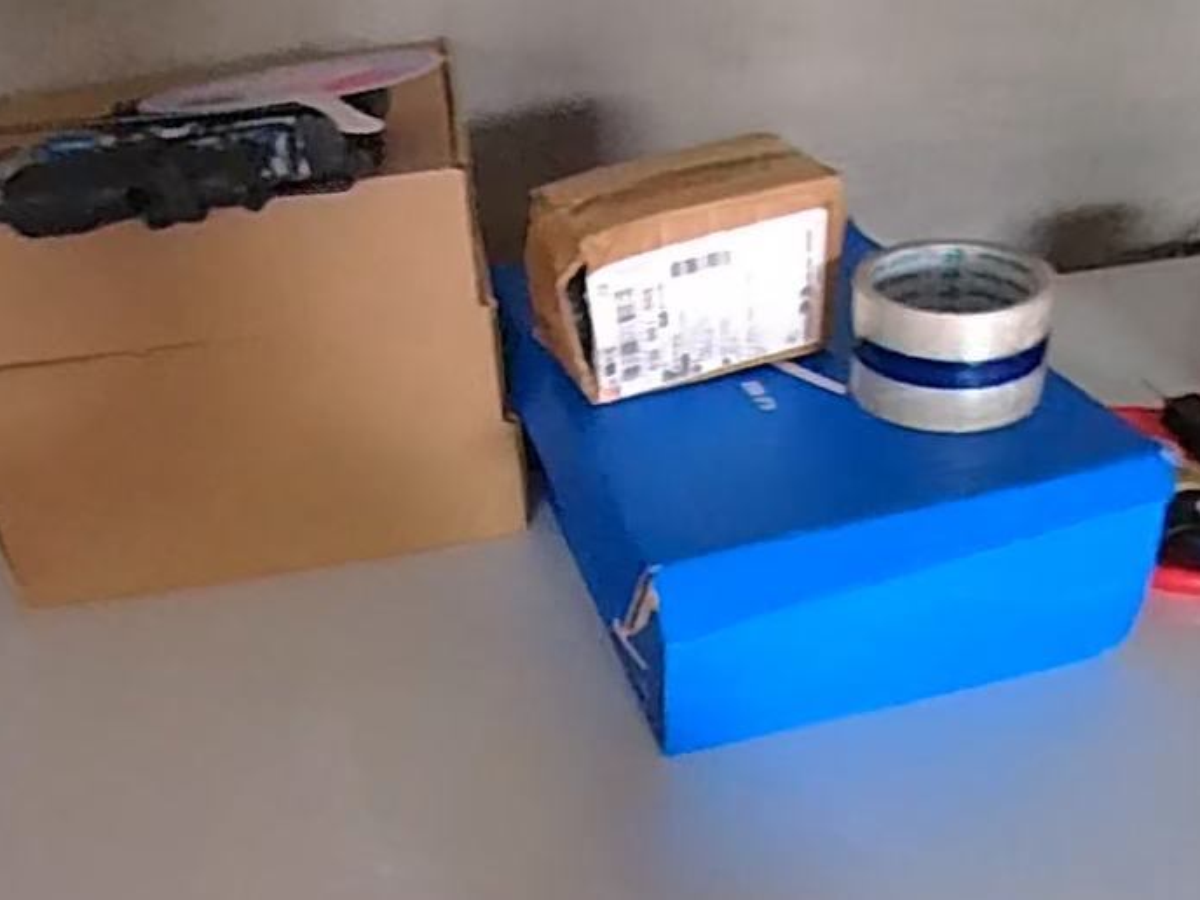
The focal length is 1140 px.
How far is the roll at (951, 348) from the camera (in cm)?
56.2
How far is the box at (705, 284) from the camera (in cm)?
59.1
